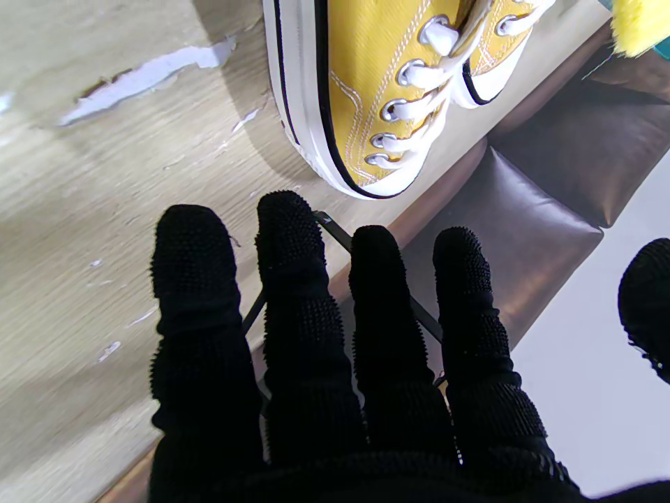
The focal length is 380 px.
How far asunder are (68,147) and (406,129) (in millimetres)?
117

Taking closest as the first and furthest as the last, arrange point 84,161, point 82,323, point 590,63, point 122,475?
point 84,161, point 82,323, point 122,475, point 590,63

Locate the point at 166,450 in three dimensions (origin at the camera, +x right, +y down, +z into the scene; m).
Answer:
(-0.035, 0.042, 0.085)

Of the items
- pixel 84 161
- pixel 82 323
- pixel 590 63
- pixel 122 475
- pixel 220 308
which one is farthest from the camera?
pixel 590 63

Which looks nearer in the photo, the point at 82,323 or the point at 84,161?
the point at 84,161

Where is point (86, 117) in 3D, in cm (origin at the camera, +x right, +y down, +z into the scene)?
(-7.3, -4.0, 12.4)

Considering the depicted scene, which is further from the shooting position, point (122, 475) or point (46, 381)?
point (122, 475)

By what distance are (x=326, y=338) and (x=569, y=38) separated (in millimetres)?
569

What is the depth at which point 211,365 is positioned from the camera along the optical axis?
0.296ft

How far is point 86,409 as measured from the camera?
26.5cm

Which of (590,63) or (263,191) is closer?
(263,191)

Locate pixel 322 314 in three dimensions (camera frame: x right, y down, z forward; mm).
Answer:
(-3, 16, 98)

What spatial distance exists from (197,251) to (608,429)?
1.630ft

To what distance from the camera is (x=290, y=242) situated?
0.101m

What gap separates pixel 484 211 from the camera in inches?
19.38

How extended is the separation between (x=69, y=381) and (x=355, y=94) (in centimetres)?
21.4

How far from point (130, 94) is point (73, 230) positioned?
0.057m

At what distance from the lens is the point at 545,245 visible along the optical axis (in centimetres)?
46.9

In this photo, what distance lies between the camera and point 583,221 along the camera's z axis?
0.470 meters

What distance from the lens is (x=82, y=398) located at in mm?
251

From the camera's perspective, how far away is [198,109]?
0.151 m

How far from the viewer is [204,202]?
0.196m

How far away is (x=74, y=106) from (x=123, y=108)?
1.4 centimetres
